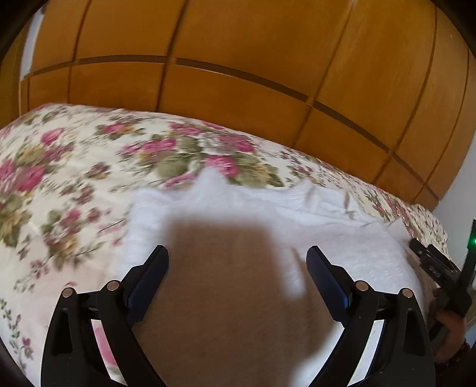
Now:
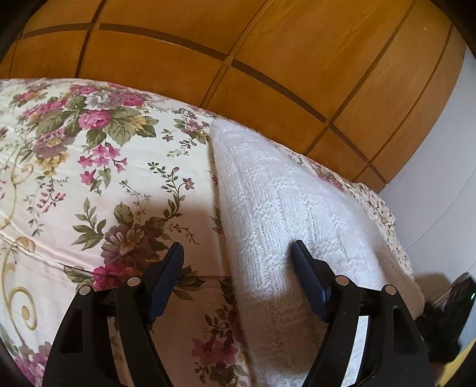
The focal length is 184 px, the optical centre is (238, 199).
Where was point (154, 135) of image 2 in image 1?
[282, 185]
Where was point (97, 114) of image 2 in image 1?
[220, 160]
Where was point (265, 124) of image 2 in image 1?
[342, 159]
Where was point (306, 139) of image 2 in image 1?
[374, 168]
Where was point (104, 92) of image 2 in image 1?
[212, 134]
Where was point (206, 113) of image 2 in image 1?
[300, 154]
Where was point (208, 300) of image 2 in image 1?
hidden
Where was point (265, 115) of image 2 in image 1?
[342, 151]
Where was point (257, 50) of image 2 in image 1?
[333, 91]
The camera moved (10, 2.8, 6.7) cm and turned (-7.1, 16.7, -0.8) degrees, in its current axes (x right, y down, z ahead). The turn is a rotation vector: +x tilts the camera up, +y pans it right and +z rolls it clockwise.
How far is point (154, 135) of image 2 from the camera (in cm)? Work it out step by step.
Same point in image 1: (282, 185)
Lens distortion: too large to triangulate
Estimated depth ≈ 21.8 cm
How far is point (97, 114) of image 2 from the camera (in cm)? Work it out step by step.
Same point in image 1: (220, 160)
Lens distortion: too large to triangulate
Estimated depth ≈ 18.6 cm
